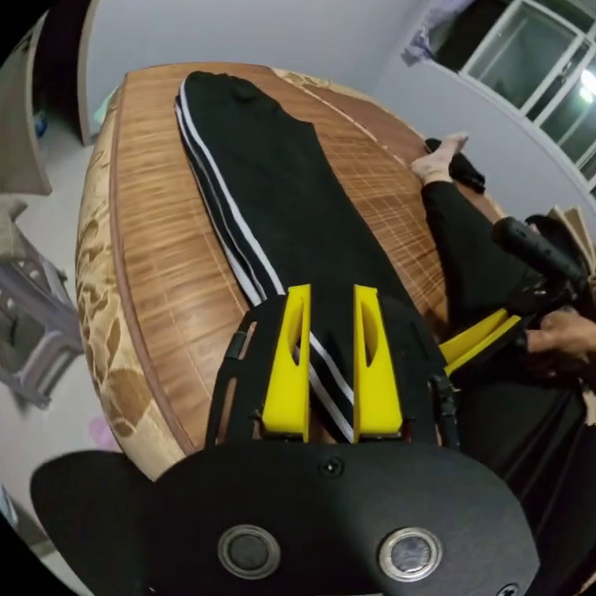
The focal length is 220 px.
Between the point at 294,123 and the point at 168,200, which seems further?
the point at 294,123

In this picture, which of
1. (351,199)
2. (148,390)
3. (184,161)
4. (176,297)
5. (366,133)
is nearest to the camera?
(148,390)

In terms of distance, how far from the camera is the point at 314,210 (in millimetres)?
397

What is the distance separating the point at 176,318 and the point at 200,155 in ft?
1.041

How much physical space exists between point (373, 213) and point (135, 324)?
20.27 inches

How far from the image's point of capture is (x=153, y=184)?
1.112ft

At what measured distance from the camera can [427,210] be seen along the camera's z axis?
22.77 inches

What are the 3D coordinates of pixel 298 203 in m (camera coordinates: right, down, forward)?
(-0.002, -0.177, 0.395)

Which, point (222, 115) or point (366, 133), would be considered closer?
point (222, 115)

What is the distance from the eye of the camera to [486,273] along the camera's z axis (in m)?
0.356

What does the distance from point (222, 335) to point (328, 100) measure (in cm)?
129.4

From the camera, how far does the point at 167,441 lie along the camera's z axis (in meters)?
0.194

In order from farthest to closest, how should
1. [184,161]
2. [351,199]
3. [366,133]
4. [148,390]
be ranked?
[366,133] > [351,199] > [184,161] > [148,390]

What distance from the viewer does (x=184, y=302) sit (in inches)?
10.67

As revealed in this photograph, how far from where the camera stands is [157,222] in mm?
309

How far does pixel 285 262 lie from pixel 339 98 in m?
1.402

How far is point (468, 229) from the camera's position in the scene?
0.428 meters

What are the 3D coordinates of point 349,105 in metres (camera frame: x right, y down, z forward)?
(0.257, -1.123, 0.981)

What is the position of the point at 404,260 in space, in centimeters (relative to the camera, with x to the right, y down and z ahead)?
(22.9, -8.2, 44.3)

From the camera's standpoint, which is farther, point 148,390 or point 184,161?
point 184,161

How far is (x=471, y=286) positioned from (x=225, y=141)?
62.4 centimetres

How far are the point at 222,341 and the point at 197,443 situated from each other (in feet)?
0.404

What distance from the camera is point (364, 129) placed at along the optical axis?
794 millimetres
